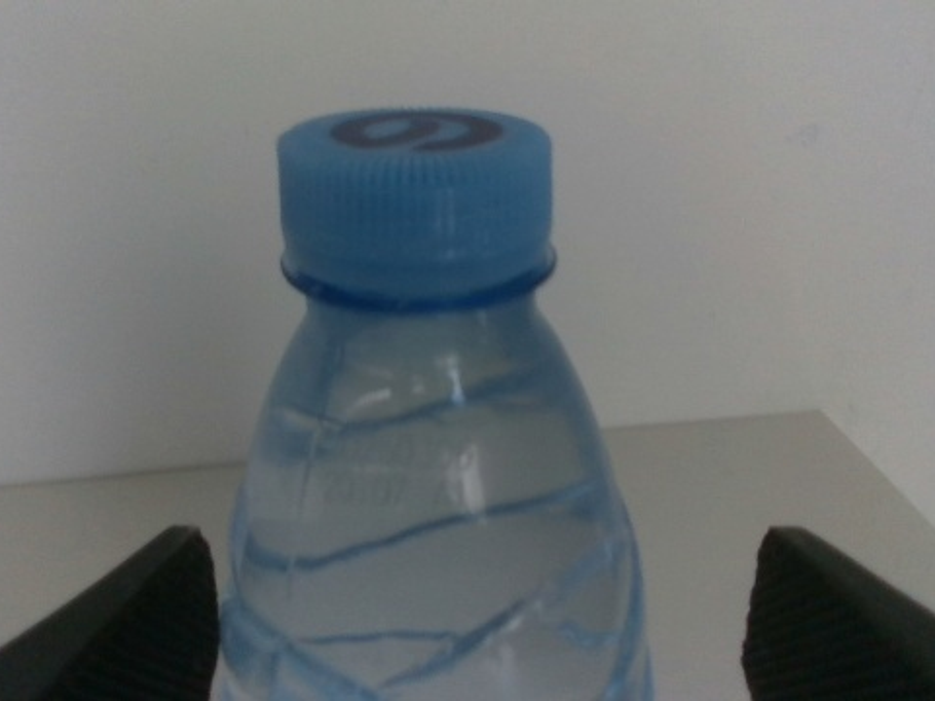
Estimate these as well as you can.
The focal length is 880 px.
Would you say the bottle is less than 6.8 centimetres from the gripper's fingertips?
no
